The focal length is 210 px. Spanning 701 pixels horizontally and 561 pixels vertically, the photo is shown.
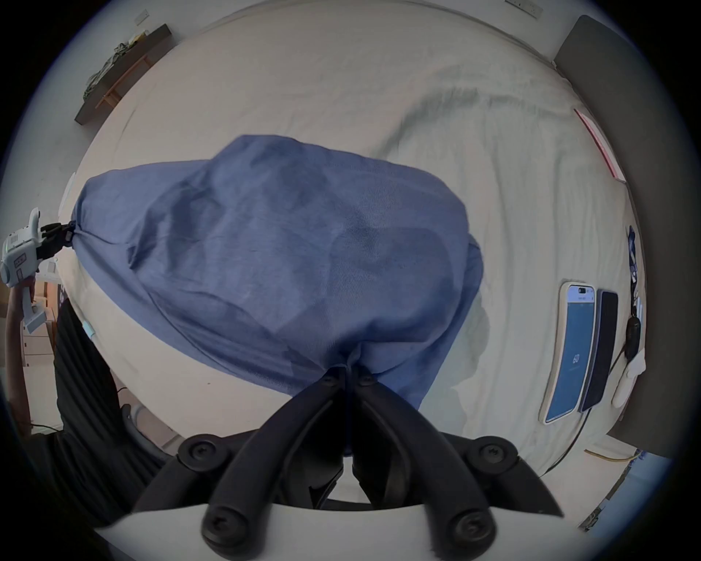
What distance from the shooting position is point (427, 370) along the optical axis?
12.2 centimetres

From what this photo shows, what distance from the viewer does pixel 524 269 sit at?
139 millimetres

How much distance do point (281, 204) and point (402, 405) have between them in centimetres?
13.4

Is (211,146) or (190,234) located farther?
(211,146)

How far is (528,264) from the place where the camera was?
0.139 m

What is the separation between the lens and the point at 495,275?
139mm

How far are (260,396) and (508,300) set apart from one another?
21.1 centimetres

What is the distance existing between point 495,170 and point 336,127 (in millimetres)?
159

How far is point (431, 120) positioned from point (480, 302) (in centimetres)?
18.1

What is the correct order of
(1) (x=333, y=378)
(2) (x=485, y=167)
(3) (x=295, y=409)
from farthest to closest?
(2) (x=485, y=167)
(1) (x=333, y=378)
(3) (x=295, y=409)

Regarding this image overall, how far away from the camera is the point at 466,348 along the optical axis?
5.28 inches

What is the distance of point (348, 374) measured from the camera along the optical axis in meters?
0.096

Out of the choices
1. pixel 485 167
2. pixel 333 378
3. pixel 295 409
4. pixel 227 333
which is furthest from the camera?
pixel 485 167

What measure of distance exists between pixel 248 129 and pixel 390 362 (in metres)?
0.250

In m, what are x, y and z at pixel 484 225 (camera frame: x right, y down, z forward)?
(0.110, -0.045, 0.144)

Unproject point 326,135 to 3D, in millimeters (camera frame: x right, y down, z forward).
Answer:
(-22, -132, 158)

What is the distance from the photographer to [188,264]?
4.88 inches

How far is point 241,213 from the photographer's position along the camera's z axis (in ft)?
0.428

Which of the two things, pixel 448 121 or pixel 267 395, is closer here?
pixel 267 395

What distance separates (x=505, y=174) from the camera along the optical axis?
0.490 feet

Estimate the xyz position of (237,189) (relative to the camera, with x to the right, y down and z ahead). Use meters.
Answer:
(-0.085, -0.069, 0.132)

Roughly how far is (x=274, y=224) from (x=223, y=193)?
58 mm
